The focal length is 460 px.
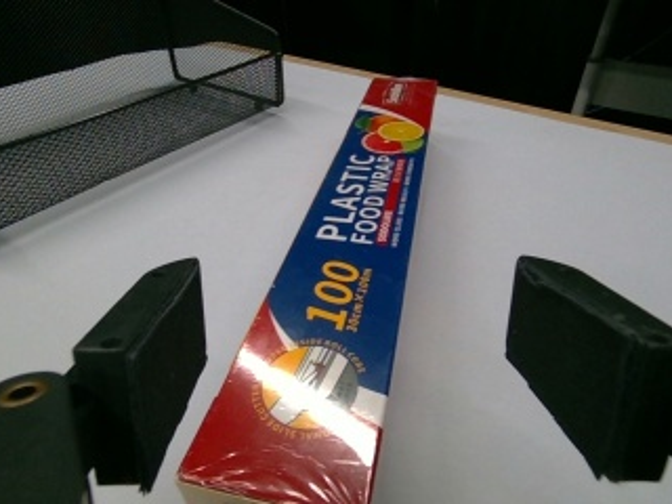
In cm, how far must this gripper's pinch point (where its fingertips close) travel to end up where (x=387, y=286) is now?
7.5

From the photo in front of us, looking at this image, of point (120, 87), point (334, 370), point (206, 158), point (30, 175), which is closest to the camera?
point (334, 370)

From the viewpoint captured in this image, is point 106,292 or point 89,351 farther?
point 106,292

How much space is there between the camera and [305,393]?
0.480 feet

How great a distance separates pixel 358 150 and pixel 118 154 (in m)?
0.188

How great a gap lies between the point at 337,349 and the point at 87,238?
0.712 feet

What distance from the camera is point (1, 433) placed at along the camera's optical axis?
0.175ft

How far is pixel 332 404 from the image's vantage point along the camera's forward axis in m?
0.144

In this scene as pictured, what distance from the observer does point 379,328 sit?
16.8 cm

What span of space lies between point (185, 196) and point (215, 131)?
0.309 feet

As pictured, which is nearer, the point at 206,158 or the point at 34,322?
the point at 34,322

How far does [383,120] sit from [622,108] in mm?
1487

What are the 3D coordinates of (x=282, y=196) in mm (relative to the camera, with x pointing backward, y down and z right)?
(-340, -42, -40)

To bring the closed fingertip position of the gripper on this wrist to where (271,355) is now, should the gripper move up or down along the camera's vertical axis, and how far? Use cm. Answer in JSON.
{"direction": "down", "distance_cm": 3.0}

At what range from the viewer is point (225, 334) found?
234 millimetres

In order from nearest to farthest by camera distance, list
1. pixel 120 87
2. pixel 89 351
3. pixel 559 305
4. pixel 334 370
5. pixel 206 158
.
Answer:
pixel 89 351 → pixel 559 305 → pixel 334 370 → pixel 206 158 → pixel 120 87

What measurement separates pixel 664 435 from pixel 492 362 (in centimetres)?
15.9

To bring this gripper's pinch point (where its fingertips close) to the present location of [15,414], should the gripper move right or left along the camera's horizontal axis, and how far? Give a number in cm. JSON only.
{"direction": "left", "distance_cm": 4.5}

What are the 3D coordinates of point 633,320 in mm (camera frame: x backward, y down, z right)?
(-74, 11, 47)

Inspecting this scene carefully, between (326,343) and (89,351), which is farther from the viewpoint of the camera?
(326,343)

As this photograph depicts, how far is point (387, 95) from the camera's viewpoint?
352 millimetres

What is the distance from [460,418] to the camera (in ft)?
0.662

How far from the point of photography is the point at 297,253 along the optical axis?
200mm

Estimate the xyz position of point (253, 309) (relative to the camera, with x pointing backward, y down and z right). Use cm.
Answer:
(-24.9, 3.2, -4.6)

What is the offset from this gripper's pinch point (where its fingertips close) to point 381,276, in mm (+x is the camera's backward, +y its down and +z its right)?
(-77, 4, 15)

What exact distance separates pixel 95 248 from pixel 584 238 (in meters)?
0.319

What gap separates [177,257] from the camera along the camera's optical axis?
0.282 m
